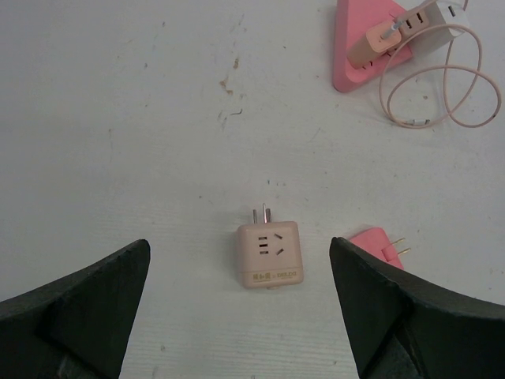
Would nudging the plug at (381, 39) a little to the left in the camera's view make the gap between the plug and the gripper smaller or larger?
A) larger
B) smaller

B

If someone said the beige cube adapter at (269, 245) is to the right of the plug in this photo, would they be wrong?
A) no
B) yes

B

